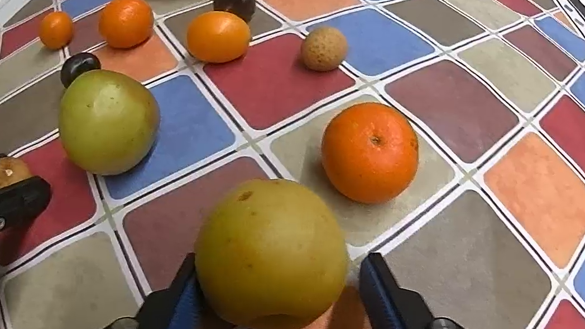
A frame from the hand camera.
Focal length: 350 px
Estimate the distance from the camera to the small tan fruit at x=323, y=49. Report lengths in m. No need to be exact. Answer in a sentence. The small tan fruit at x=323, y=49 is at a depth of 0.18 m.
